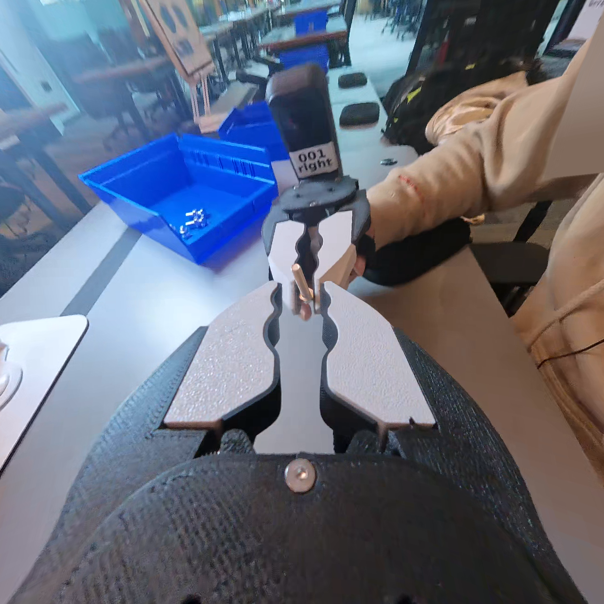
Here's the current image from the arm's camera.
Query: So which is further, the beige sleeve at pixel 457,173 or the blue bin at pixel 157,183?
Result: The blue bin.
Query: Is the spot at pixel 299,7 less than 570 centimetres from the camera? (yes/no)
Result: Yes.
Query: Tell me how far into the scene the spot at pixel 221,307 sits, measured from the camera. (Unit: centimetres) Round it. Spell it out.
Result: Thirty-five centimetres.
